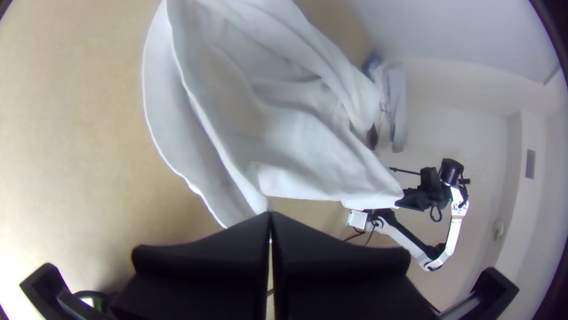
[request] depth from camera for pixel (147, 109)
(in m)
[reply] approx. 0.159 m
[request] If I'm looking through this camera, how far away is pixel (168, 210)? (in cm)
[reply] approx. 19.1 cm
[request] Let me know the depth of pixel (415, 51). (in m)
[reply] approx. 0.801 m
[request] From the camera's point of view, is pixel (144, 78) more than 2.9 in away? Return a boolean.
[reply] true
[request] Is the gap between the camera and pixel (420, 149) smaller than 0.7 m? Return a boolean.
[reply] false
